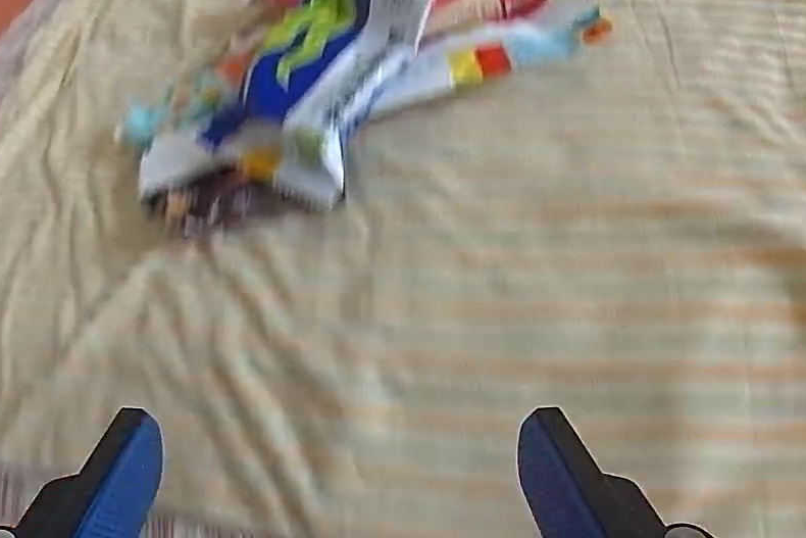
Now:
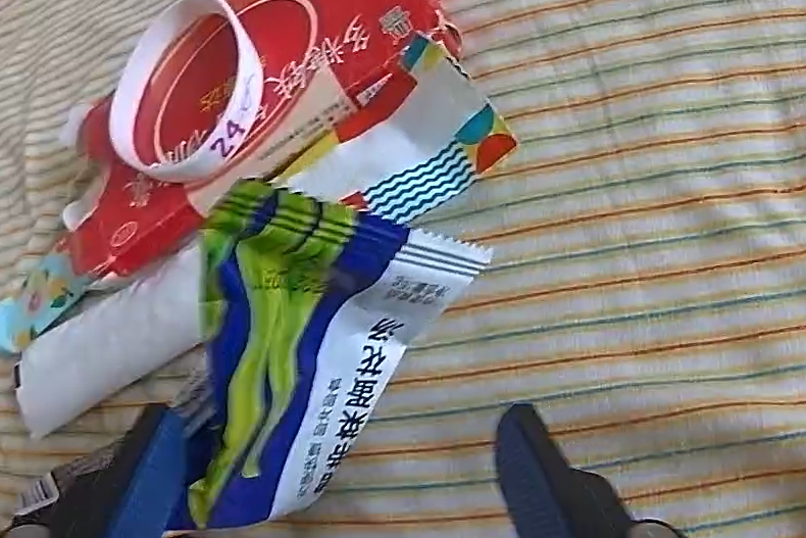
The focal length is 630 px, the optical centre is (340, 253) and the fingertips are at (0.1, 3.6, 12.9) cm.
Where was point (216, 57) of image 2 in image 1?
out of view
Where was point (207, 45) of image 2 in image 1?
out of view
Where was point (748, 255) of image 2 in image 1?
[758, 142]
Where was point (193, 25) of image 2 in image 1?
out of view
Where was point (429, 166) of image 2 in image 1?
[549, 40]
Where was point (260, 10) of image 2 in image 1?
out of view
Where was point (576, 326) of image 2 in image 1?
[637, 155]
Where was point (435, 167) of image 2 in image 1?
[553, 41]
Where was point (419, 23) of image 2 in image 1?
out of view
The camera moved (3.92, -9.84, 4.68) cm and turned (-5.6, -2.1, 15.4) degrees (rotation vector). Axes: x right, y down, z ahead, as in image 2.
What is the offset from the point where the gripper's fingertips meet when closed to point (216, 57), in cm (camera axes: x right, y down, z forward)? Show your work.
In image 1: out of view, so can't triangulate
Depth by eye ≈ 20.9 cm
Right of the camera ≈ -4.3 cm
Down from the camera ≈ -6.8 cm
From the fingertips = (right, down, depth) - fingertips = (-4.3, -6.8, 20.9) - (0.1, 3.6, 12.9) = (-4.4, -10.4, 8.0) cm
Is that point where the fingertips would close? no
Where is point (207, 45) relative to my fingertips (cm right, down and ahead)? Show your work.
In image 1: out of view, so can't triangulate
Depth by eye ≈ 21.3 cm
Right of the camera ≈ -4.7 cm
Down from the camera ≈ -7.4 cm
From the fingertips = (right, down, depth) - fingertips = (-4.7, -7.4, 21.3) - (0.1, 3.6, 12.9) = (-4.8, -11.0, 8.4) cm
Is that point where the fingertips would close? no
